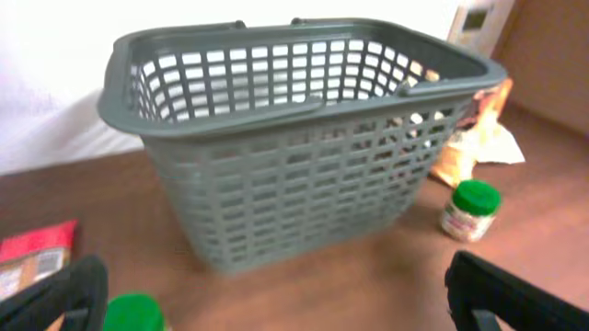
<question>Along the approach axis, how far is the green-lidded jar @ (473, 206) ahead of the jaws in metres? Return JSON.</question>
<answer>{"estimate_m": 0.305}</answer>
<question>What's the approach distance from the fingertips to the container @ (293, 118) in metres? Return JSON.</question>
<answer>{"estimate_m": 0.165}</answer>
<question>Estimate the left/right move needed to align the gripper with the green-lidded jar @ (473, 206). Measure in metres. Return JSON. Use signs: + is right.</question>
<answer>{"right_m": 0.269}</answer>
